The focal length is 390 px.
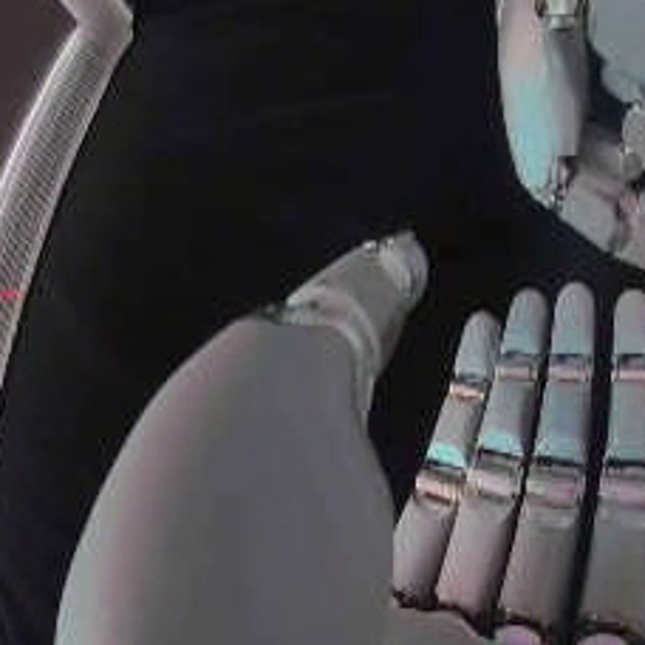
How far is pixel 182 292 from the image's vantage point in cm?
86.3

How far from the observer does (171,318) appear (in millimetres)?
853

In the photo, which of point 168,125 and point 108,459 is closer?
point 108,459

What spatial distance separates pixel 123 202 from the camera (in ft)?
3.46

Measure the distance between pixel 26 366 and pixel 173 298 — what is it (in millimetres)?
641

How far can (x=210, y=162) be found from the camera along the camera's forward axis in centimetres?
96.1

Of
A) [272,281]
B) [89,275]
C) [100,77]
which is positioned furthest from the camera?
[100,77]

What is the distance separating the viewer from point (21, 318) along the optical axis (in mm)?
1121

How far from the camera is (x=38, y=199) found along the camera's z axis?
116.7 cm

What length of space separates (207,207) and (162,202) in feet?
0.56

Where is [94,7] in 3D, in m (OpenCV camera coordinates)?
(-0.940, -1.057, 1.264)

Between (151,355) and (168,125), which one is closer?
(151,355)

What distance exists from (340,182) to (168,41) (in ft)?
3.29

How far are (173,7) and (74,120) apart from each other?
54.3 cm

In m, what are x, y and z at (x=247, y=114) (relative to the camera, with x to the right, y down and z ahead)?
(-0.201, -0.443, 0.972)

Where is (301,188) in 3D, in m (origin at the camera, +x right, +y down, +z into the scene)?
(-0.048, -0.237, 0.834)

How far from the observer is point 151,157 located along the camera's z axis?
1070 mm

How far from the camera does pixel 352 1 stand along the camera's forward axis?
0.99 metres

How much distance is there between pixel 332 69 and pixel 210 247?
0.47m

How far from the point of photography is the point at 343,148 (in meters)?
0.83

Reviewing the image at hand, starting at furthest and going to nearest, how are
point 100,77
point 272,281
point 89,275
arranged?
point 100,77, point 89,275, point 272,281

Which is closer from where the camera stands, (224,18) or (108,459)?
(108,459)

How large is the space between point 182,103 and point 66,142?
0.55 meters
